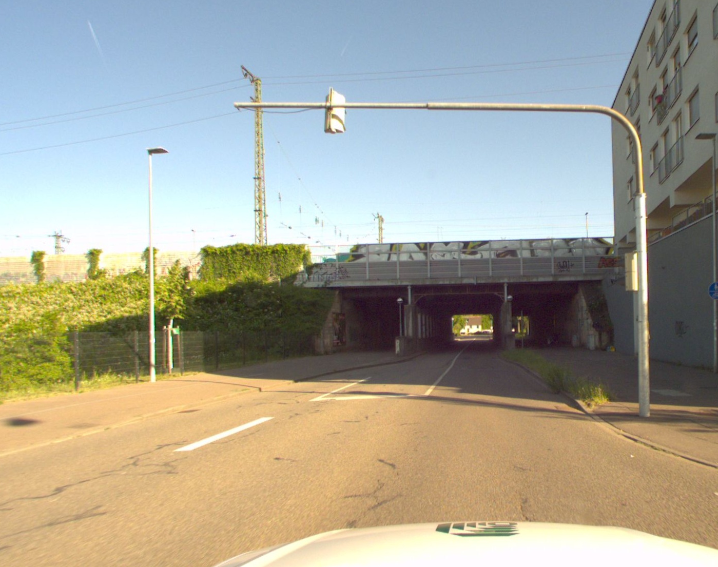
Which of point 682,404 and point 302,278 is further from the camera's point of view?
point 302,278

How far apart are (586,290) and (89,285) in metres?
39.7

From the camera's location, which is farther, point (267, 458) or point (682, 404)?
point (682, 404)

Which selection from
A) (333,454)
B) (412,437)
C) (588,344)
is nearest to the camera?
(333,454)

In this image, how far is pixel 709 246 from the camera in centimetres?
1600

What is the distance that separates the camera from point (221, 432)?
921 centimetres

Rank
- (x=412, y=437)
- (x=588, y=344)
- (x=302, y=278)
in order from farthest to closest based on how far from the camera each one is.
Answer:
1. (x=302, y=278)
2. (x=588, y=344)
3. (x=412, y=437)

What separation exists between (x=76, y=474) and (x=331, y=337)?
33.2 meters

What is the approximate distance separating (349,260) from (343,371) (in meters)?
18.2

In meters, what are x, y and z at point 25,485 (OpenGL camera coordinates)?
(-3.73, -2.34, -6.55)

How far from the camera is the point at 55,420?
11518 mm

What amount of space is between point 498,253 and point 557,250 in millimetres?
4710

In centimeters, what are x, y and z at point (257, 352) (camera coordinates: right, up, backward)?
(-600, -431, -3298)

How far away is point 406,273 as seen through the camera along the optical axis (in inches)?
1609

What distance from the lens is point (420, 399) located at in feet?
38.8

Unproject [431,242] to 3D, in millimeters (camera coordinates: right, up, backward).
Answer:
(6113, 3245, -40554)

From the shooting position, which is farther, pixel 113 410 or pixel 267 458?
pixel 113 410

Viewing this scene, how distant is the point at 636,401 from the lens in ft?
31.7

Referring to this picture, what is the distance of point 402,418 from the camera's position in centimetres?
913

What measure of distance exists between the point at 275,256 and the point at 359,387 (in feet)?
95.0

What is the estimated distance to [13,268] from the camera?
166 feet

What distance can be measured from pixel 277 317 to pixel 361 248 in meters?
8.95

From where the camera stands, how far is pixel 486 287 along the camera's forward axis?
134 ft
